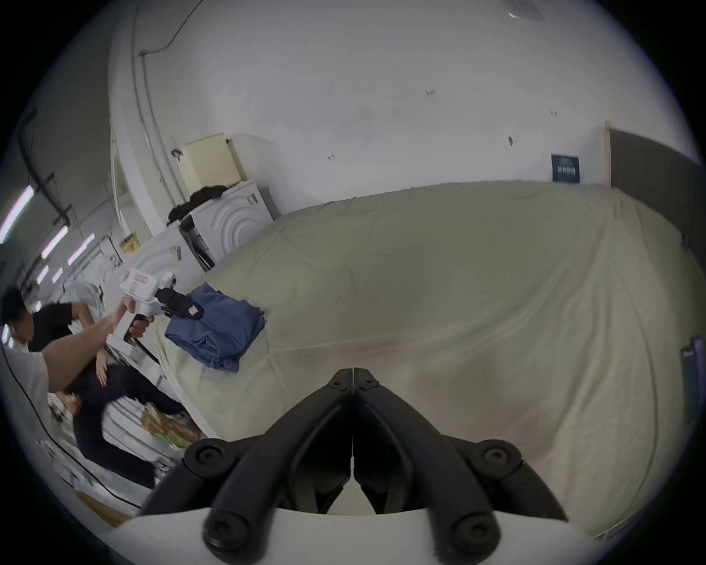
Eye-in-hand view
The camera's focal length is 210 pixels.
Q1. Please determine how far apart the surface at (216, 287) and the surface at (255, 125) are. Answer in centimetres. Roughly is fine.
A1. ~122 cm

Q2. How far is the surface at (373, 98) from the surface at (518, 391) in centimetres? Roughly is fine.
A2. Close to 122 cm.

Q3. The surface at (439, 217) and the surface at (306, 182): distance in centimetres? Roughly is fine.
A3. It comes to 104 cm.

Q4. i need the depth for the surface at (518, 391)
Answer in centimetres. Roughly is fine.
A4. Depth: 16 cm.

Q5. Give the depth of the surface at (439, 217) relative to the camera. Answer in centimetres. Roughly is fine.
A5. It's 55 cm away.

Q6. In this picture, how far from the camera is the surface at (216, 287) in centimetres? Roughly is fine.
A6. 69 cm.

